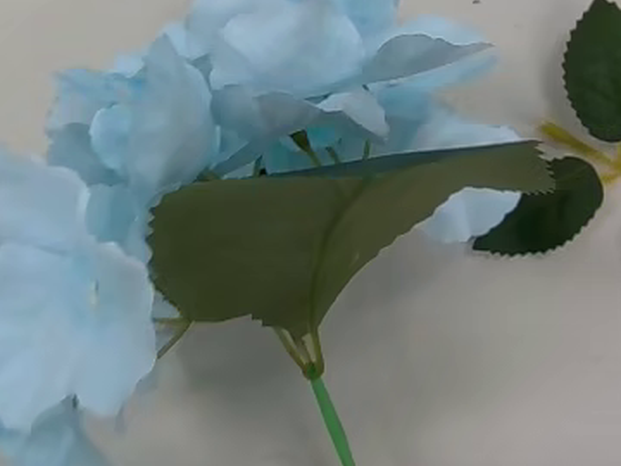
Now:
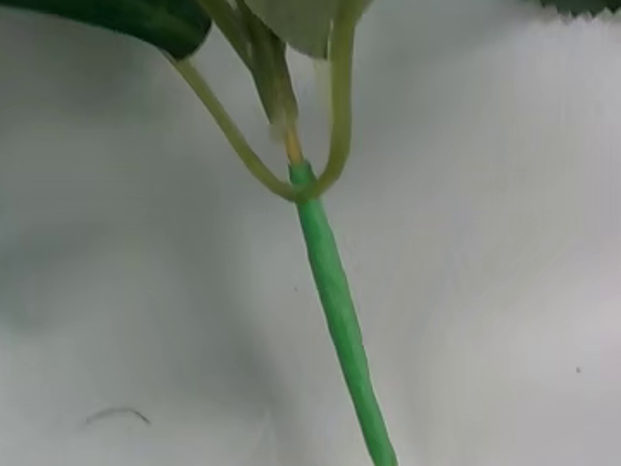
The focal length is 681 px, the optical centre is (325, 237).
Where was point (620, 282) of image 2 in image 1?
[534, 396]
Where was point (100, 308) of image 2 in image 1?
[278, 402]
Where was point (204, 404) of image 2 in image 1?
[326, 448]
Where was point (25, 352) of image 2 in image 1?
[245, 421]
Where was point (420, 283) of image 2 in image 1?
[429, 394]
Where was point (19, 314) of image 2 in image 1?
[242, 404]
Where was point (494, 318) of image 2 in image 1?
[467, 412]
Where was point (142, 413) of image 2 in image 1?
[298, 451]
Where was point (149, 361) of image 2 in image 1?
[301, 427]
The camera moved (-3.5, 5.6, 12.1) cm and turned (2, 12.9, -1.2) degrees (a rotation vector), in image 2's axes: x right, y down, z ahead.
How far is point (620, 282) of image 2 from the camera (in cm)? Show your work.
In image 1: (534, 396)
Lens distortion: small
With the camera's turn undone = (534, 396) rotated by (-2, -12.9, 1.2) degrees = (372, 417)
Parallax in x = 372 - 620 = -248 px
Pixels from centre = 372 - 325 = 47 px
Depth = (focal length × move right - pixels from centre × move ahead) / parallax = (681 × (-3.5) - 47 × 12.1) / (-248) = (-2383.5 - 568.7) / (-248) = -2952.2 / (-248) = 11.9 cm
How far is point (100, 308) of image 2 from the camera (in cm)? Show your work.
In image 1: (278, 402)
Lens distortion: small
With the camera's turn undone = (278, 402) rotated by (-2, -12.9, 1.2) degrees = (114, 432)
Parallax in y = 432 - 308 = 124 px
Pixels from centre = 432 - 237 = 195 px
Depth = (focal length × move down - pixels from centre × move ahead) / parallax = (681 × 5.6 - 195 × 12.1) / 124 = (3813.6 - 2359.5) / 124 = 1454.1 / 124 = 11.7 cm
